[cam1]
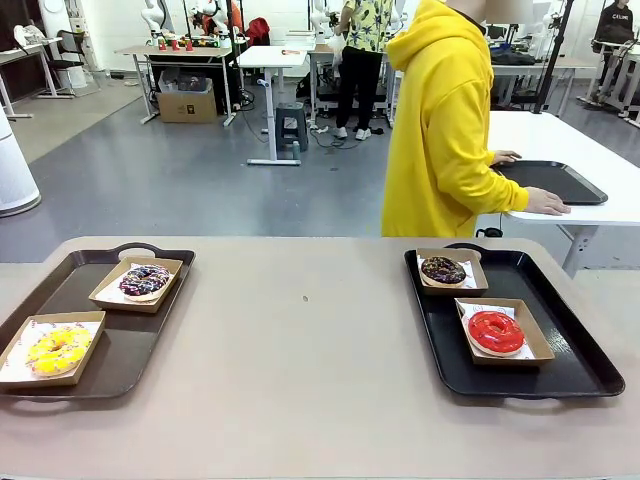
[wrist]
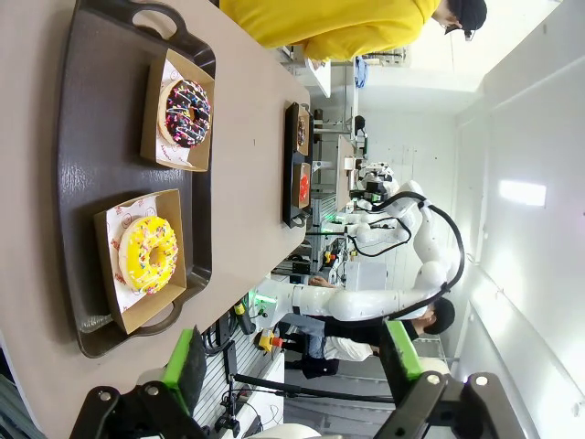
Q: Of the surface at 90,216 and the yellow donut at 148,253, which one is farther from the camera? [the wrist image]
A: yellow donut at 148,253
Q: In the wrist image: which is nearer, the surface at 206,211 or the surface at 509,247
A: surface at 206,211
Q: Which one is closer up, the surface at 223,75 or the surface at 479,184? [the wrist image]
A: surface at 223,75
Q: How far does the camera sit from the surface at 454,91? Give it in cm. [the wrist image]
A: 390.8
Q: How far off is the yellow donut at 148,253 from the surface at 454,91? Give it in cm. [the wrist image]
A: 466.9
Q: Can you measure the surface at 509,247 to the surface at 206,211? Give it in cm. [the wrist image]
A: 353.9
